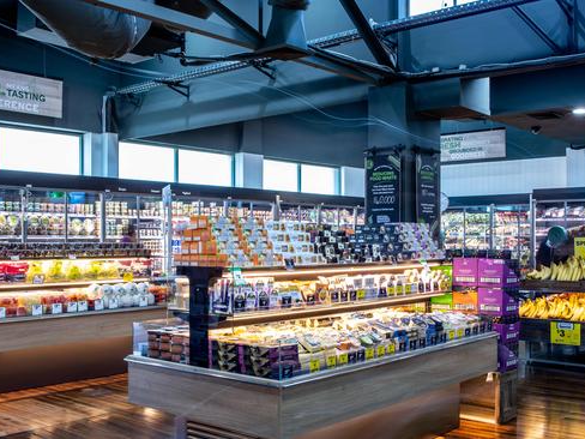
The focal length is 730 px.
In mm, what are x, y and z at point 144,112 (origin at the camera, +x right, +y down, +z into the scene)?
(-2617, -1899, 13097)

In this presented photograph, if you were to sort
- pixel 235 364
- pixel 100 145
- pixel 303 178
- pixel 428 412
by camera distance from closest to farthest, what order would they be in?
pixel 235 364 < pixel 428 412 < pixel 100 145 < pixel 303 178

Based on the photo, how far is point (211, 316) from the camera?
14.2 feet

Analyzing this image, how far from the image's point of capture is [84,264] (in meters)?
8.13

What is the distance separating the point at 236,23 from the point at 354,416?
352 cm

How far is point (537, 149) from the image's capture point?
53.3 feet

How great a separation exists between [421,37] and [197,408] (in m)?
6.38

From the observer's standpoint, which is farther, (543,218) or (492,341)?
(543,218)

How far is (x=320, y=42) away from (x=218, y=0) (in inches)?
111

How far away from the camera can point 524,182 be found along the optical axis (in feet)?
54.7

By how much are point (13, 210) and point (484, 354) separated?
750 cm

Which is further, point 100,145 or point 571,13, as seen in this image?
point 100,145

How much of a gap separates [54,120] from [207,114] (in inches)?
114

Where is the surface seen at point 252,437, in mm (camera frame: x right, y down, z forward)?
(-220, 1194, 4039)

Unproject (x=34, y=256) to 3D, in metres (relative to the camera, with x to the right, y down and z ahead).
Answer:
(-2.64, 0.37, 7.61)

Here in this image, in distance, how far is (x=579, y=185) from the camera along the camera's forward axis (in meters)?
15.0

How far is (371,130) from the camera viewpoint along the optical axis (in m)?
9.14

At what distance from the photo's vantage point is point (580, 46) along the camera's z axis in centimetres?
811

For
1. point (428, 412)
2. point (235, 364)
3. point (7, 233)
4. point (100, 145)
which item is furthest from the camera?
point (100, 145)

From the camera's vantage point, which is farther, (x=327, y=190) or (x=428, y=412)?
(x=327, y=190)

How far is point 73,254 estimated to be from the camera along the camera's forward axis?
797cm

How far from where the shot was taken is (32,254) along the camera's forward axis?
24.9 ft

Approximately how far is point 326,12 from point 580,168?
25.5 feet
